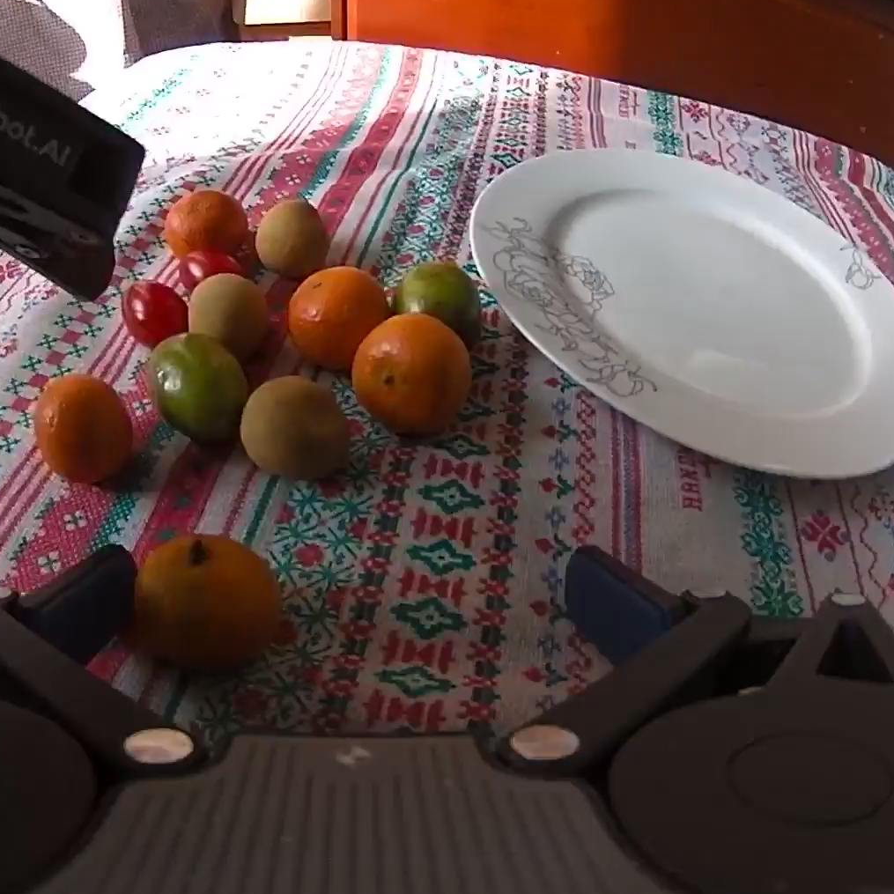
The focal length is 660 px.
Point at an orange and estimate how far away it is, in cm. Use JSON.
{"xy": [410, 373], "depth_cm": 17.1}
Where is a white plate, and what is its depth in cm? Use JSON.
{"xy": [690, 293], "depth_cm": 23.0}
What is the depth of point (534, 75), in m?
0.368
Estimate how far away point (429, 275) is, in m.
0.198
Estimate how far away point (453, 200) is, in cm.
27.6
